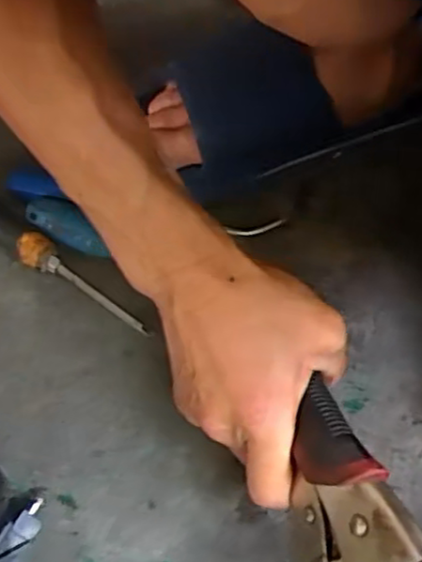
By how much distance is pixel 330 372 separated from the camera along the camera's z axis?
0.360 metres

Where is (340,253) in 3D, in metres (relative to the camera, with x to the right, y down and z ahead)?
(0.091, -0.019, 0.490)

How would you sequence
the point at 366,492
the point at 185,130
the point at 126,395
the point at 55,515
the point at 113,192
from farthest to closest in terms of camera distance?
the point at 185,130 → the point at 126,395 → the point at 55,515 → the point at 113,192 → the point at 366,492

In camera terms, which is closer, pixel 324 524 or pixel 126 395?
pixel 324 524

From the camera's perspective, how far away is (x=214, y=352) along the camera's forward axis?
0.339 metres

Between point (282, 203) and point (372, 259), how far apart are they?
7.7 centimetres

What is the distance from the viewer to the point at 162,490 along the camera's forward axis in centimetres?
39.0

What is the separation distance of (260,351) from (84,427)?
0.437 ft

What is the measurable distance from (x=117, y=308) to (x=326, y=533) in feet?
0.627

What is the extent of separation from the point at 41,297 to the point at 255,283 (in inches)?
6.79

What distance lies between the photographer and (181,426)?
16.24 inches

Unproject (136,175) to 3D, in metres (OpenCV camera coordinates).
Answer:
(-0.036, -0.051, 0.331)

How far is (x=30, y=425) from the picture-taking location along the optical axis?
0.407 meters

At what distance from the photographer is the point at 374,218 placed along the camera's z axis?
0.506m

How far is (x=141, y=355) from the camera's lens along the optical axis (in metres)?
0.437

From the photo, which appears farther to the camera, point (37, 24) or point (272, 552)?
point (272, 552)

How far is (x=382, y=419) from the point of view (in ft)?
1.378

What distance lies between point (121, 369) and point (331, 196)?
0.672 ft

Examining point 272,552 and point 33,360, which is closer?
point 272,552

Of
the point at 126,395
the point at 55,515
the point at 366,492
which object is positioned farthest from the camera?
the point at 126,395

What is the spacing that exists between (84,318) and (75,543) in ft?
0.463

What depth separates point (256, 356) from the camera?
1.102ft

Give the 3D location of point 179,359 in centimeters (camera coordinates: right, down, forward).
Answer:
(-1.7, 4.1, 36.2)
